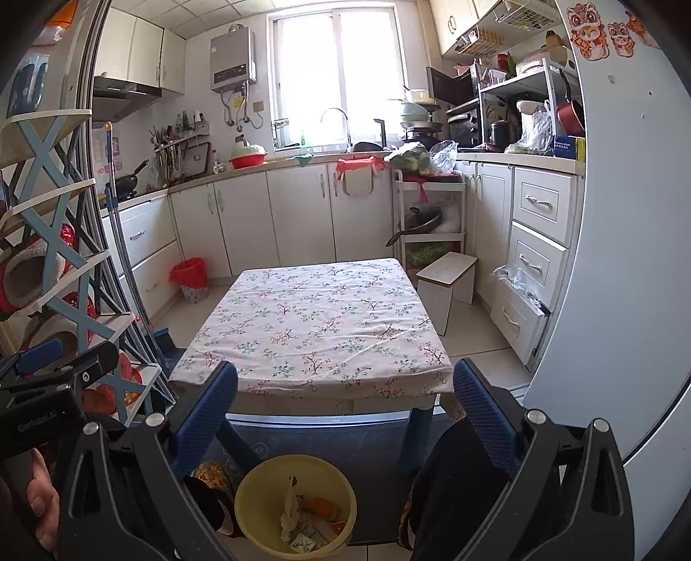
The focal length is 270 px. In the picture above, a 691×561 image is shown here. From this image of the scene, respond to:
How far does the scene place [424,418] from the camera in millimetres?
456

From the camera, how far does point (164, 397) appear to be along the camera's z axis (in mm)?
605

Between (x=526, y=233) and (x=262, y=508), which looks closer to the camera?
(x=262, y=508)

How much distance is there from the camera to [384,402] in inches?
15.21

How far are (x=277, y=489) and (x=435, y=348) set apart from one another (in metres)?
0.452

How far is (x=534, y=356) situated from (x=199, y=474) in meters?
1.165

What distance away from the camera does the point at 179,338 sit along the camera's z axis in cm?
122.6

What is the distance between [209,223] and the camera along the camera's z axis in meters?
1.560

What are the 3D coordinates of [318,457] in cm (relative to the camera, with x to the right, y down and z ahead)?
(-7.9, 48.9, 66.2)

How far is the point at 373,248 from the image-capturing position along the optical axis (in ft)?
5.402

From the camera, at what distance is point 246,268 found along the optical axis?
5.630ft

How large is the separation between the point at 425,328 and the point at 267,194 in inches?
53.16

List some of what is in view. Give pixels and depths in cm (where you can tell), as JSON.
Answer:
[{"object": "small white stool", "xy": [447, 276], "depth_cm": 106.3}, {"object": "white fridge door", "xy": [626, 259]}]

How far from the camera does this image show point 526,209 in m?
0.760

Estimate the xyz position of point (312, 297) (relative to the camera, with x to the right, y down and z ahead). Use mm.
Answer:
(-80, 21, 647)

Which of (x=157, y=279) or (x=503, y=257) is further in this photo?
(x=157, y=279)

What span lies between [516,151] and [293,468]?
1265 mm

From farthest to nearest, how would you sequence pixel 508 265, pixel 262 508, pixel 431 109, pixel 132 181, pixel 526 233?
pixel 431 109 > pixel 132 181 > pixel 508 265 > pixel 526 233 > pixel 262 508
